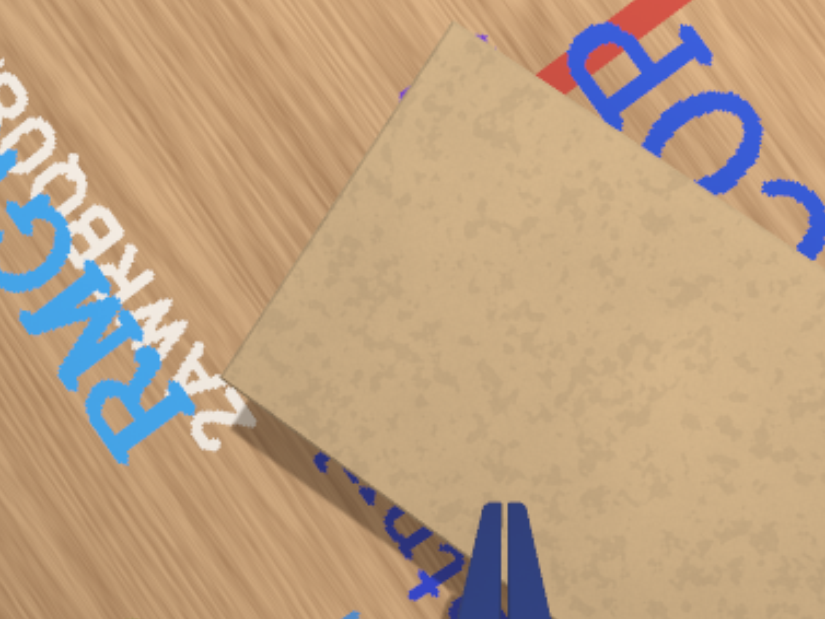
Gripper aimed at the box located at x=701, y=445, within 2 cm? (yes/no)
No.
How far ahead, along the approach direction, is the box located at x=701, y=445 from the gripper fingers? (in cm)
2.8 cm.
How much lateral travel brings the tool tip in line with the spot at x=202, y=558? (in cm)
7.0 cm to the left.
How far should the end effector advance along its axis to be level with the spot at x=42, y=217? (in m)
0.088 m.
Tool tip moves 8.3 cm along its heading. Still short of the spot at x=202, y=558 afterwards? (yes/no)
No.
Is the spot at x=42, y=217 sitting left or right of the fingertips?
Left.
